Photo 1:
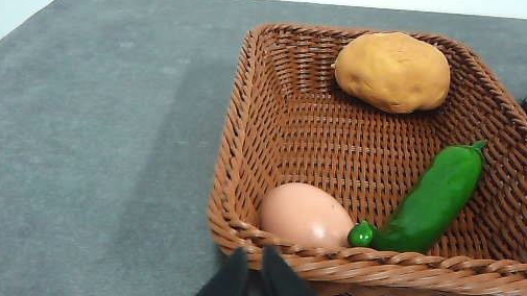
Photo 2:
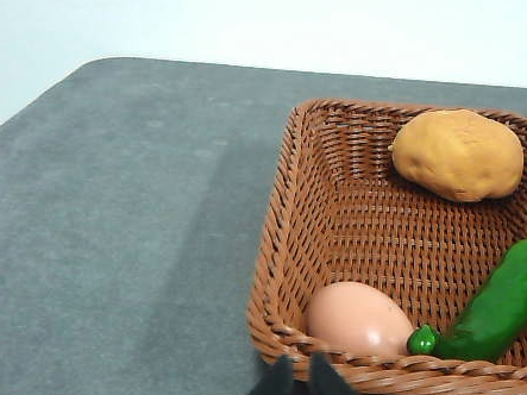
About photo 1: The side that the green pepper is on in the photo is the right.
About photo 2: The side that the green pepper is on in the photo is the right.
